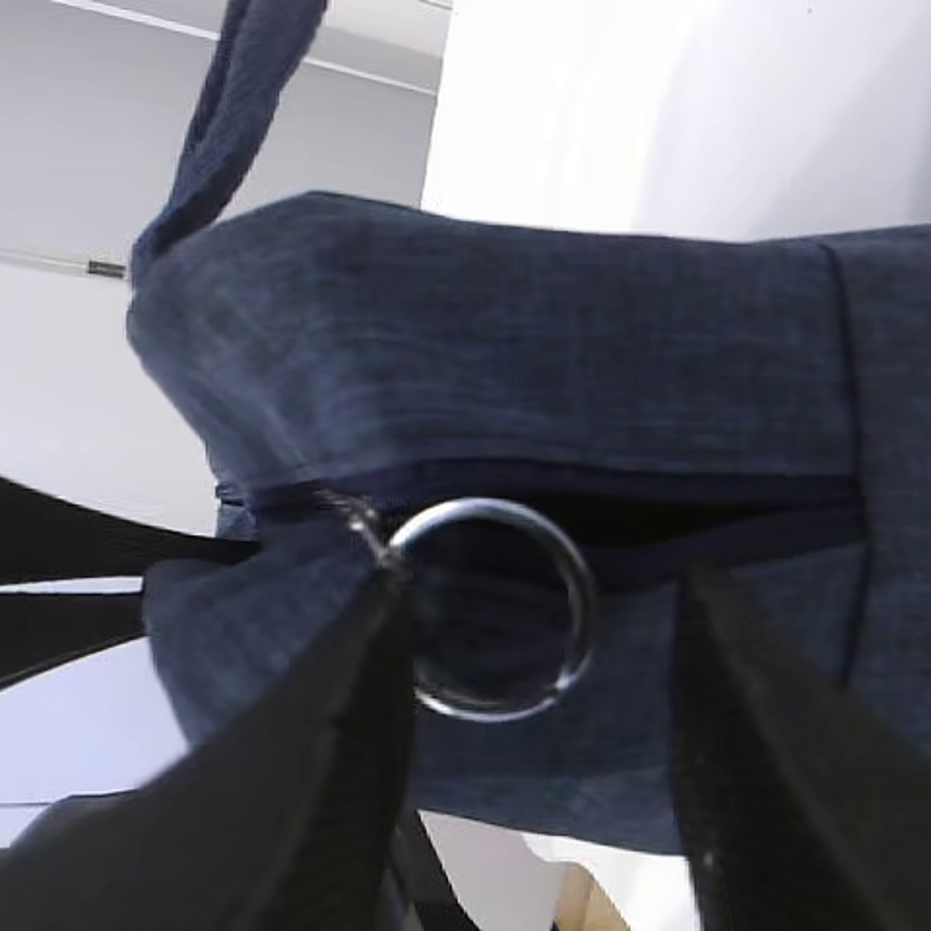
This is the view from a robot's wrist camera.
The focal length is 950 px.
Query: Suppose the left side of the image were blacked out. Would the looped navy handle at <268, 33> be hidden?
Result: Yes.
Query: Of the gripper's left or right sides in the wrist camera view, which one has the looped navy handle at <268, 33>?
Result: Left.
